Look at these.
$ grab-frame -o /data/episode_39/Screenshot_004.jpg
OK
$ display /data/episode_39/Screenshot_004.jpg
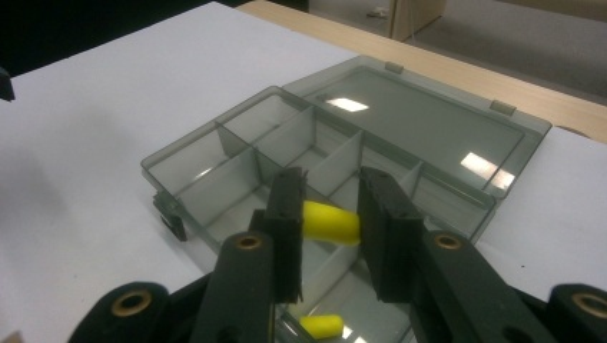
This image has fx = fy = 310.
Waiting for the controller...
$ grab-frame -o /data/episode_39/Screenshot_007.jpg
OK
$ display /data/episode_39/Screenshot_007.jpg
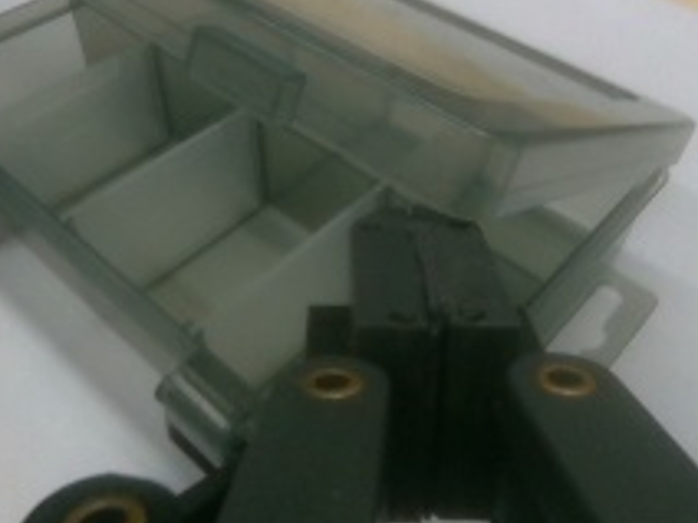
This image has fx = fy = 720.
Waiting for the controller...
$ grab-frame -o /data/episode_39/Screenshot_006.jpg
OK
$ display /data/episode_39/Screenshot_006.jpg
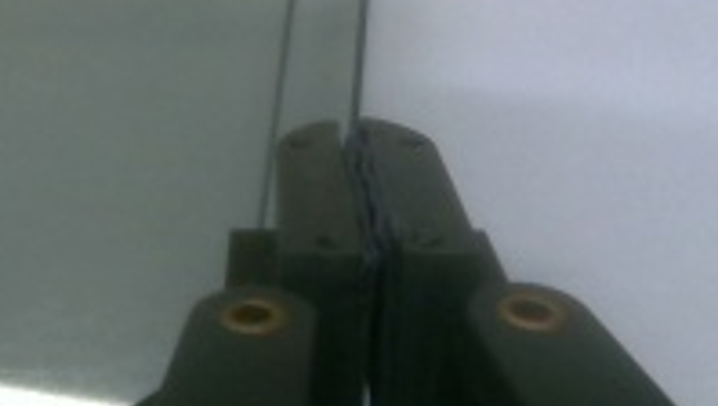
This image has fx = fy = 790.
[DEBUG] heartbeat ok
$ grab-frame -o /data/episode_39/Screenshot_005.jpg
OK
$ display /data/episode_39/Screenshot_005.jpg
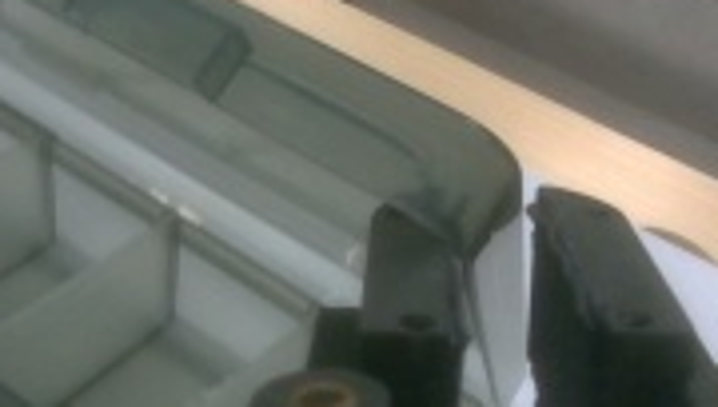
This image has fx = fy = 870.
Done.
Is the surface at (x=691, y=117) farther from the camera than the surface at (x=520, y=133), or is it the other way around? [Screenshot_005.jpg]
The surface at (x=691, y=117).
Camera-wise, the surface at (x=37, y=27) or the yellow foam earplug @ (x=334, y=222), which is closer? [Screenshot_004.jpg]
It looks like the yellow foam earplug @ (x=334, y=222) is nearer.
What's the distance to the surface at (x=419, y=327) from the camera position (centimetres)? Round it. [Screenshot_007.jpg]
Depth: 8 centimetres.
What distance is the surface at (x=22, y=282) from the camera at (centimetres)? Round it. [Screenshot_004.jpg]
That's 21 centimetres.
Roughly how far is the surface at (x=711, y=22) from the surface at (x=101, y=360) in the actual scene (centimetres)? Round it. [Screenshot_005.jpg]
Best guess: 234 centimetres.
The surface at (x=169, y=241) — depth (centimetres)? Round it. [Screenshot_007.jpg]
About 21 centimetres.
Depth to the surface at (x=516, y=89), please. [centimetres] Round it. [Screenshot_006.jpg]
I'd say 14 centimetres.
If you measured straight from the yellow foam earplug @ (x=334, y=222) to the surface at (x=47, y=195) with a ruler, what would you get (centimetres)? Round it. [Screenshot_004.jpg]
Roughly 28 centimetres in a straight line.
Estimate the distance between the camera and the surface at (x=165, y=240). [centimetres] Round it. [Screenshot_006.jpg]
Somewhere near 12 centimetres.
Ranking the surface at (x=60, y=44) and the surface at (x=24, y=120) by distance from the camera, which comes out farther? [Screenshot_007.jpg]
The surface at (x=60, y=44) is farther.
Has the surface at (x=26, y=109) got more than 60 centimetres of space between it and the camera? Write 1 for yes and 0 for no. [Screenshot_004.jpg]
0
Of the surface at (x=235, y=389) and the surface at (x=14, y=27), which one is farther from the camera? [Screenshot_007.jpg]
I'd go with the surface at (x=14, y=27).
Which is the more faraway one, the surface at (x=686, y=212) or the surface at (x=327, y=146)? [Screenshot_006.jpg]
The surface at (x=686, y=212) is further.
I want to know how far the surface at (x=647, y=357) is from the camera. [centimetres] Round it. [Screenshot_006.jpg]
Looks like 13 centimetres.
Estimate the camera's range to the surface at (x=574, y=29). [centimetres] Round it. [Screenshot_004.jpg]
It's roughly 181 centimetres from the lens.
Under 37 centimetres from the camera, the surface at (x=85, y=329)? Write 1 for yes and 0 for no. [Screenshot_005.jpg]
1
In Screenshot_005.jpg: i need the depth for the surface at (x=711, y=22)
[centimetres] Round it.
It's about 228 centimetres away.
